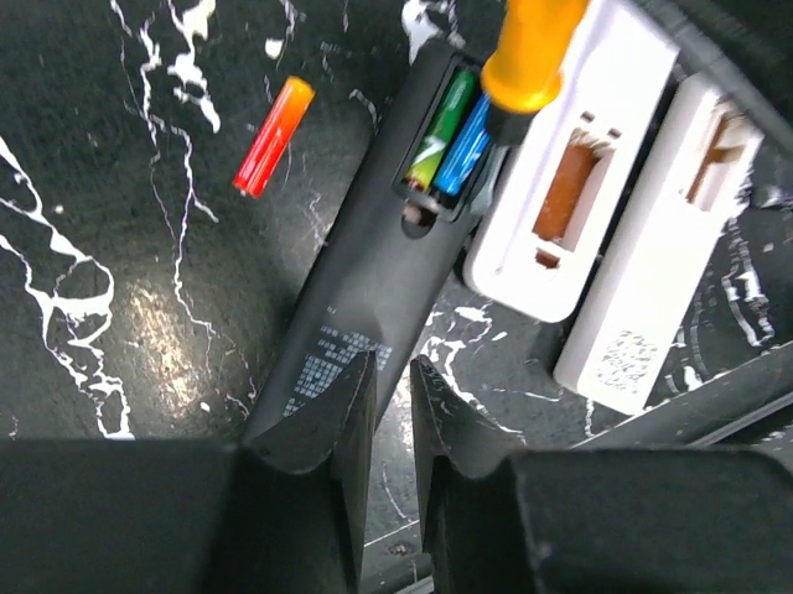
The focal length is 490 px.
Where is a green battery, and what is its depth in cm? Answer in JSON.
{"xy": [447, 118], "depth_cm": 17.0}
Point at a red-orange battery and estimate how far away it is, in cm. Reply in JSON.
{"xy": [290, 105], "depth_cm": 16.6}
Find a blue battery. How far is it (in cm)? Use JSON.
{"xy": [461, 160], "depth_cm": 17.2}
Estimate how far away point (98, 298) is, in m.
0.166
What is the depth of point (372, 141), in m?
0.182
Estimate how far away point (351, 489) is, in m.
0.074
